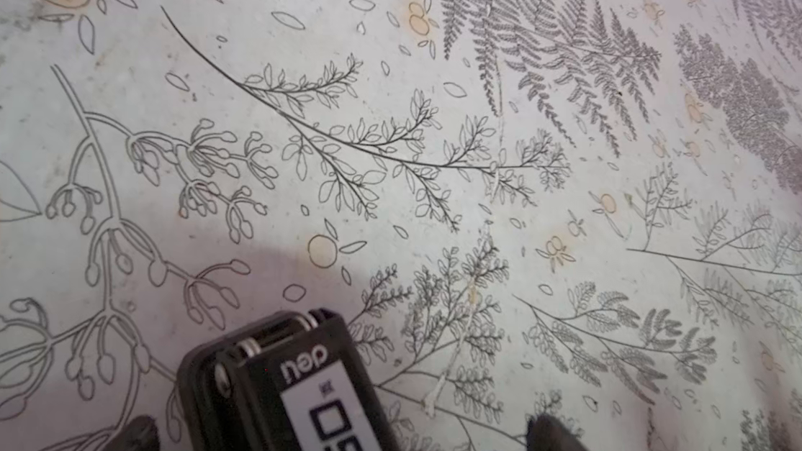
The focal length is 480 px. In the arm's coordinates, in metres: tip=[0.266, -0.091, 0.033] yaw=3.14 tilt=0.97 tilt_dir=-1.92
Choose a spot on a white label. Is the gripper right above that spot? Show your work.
White label: at (334, 434)
Where the gripper would land: (342, 444)
Offset right in the image ≈ -0.006 m
Offset up in the image ≈ 0.002 m
Image right, in the arm's axes = (cos(yaw), sin(yaw)) = (cos(3.14), sin(3.14)) = (-1.000, 0.002)
Image up, in the arm's axes = (-sin(yaw), cos(yaw)) = (-0.002, -1.000)
Move = offset right · image right + offset up · image up = -0.006 · (-1.000, 0.002) + 0.002 · (-0.002, -1.000) = (0.006, -0.002) m
New position = tip + move = (0.266, -0.091) + (0.006, -0.002) = (0.272, -0.093) m
Distance to move = √(0.006² + (-0.002)²) = 0.006 m
Lined up (within 0.02 m)? 0.006 < 0.02, so yes
